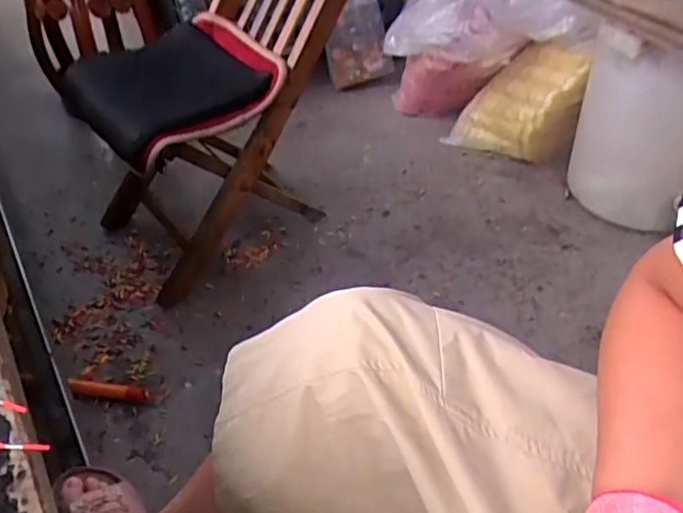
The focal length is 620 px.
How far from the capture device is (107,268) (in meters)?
1.290

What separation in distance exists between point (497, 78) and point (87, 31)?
105.9 centimetres

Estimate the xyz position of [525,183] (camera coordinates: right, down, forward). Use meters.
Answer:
(0.436, -0.172, 1.463)

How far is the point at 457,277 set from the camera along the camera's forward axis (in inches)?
48.58

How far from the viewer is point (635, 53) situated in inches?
42.49

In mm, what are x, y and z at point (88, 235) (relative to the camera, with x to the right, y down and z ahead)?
(-554, -46, 1354)

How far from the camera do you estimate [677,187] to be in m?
1.260

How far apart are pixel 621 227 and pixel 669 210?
0.098 m

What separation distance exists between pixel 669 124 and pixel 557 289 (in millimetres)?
373

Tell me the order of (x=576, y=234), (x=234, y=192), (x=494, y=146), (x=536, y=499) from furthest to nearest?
(x=494, y=146)
(x=576, y=234)
(x=234, y=192)
(x=536, y=499)

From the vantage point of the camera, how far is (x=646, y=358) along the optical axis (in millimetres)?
356

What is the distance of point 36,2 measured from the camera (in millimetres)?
1599

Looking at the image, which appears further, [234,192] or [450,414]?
[234,192]

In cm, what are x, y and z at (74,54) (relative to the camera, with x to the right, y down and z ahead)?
(-73.6, -55.5, 170.7)

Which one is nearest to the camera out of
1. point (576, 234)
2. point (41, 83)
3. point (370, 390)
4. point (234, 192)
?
point (370, 390)

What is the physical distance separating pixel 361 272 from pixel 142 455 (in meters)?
0.529

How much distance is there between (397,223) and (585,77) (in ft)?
1.707

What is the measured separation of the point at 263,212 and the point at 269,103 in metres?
0.313

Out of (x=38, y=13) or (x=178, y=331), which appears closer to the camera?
(x=178, y=331)

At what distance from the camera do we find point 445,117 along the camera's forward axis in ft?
5.015

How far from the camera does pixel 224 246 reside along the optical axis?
51.64 inches

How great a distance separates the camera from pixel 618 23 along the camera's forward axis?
105.5cm

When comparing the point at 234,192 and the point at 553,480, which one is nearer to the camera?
the point at 553,480
